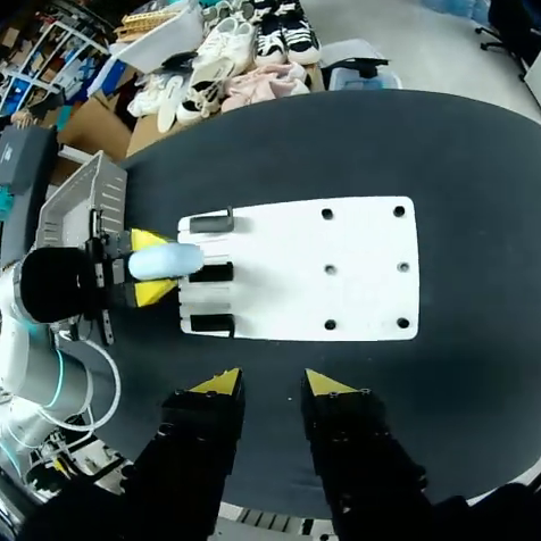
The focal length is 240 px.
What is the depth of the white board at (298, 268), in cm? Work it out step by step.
Physical size ≈ 15.8 cm
Edges: (298, 201), (298, 340)
Apparent size = 340 - 201 = 139 px
Depth = focal length * physical size / apparent size = 240 * 15.8 / 139 = 27.3 cm
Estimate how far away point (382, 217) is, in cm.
23.5
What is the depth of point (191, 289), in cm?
30.5
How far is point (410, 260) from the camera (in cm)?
22.7
